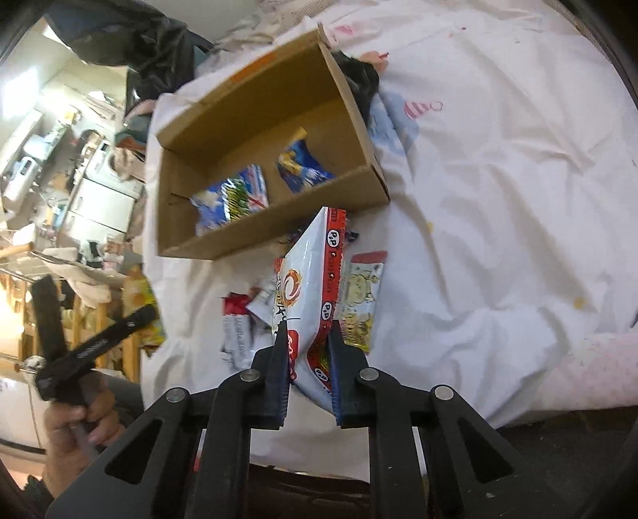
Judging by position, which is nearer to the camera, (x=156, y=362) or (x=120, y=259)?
(x=156, y=362)

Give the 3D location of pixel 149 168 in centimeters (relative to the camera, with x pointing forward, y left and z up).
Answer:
(50.3, 41.3, 25.2)

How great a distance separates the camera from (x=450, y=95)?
0.689 ft

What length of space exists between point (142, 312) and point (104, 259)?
230.3 cm

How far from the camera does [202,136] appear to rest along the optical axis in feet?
1.02

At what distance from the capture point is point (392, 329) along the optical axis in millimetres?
201

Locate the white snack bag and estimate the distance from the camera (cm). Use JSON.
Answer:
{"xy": [315, 288], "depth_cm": 9.9}

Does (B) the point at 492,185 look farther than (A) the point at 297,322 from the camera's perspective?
Yes

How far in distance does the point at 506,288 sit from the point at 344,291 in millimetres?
153

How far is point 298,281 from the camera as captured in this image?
4.20 inches

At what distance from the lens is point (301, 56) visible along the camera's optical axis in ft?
0.67

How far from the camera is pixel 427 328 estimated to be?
0.18 metres

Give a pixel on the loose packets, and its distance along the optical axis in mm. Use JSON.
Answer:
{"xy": [361, 296], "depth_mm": 226}

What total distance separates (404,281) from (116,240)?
8.728ft

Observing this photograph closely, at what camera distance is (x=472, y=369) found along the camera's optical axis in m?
0.15

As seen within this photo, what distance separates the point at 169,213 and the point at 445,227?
13.54 inches

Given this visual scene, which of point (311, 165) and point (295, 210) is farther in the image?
point (311, 165)

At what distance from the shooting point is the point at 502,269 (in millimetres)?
158

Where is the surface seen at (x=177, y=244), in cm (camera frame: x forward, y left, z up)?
(31.1, 18.6, 3.0)
